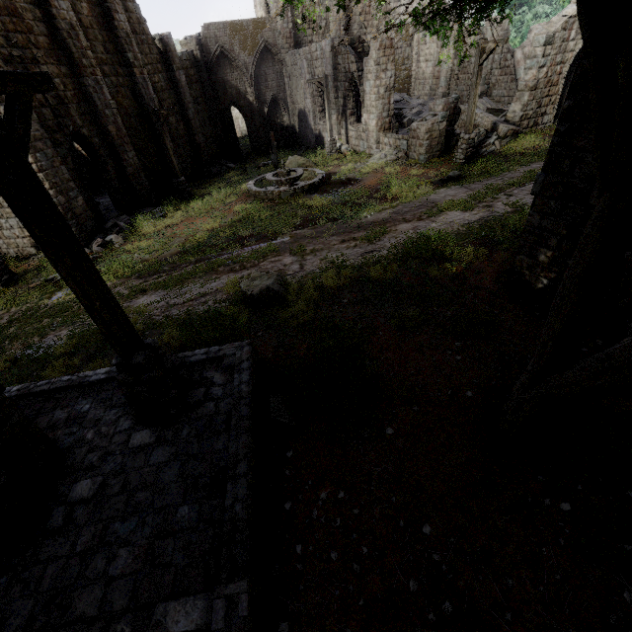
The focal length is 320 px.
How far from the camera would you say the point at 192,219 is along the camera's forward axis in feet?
51.2

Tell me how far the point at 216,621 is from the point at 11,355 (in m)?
9.30

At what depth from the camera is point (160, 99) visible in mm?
20844

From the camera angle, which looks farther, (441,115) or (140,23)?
(140,23)

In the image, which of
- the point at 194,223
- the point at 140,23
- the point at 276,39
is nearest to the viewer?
the point at 194,223

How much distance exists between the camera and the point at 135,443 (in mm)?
5031

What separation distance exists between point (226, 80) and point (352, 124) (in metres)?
13.1

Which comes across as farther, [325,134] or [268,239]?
[325,134]

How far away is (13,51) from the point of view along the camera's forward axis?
12.1 m

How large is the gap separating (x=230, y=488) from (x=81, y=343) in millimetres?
6929

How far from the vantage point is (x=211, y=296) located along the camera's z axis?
9.47m

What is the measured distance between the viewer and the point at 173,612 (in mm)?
3348

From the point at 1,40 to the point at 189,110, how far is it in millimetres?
13043

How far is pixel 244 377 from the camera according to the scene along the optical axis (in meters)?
5.75

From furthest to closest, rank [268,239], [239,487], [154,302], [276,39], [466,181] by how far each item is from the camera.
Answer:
[276,39] > [466,181] > [268,239] > [154,302] > [239,487]

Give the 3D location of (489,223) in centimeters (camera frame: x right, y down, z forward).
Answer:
(572, -305, 1044)

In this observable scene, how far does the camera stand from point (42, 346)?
884 centimetres

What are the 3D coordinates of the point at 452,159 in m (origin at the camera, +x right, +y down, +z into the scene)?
(7.23, -8.27, 16.70)

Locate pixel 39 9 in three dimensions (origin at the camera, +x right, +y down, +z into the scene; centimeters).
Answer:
(-1149, -1272, 1311)

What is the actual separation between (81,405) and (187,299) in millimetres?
4132

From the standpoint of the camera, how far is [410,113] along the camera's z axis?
26.9 m

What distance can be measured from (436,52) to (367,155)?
64.4ft
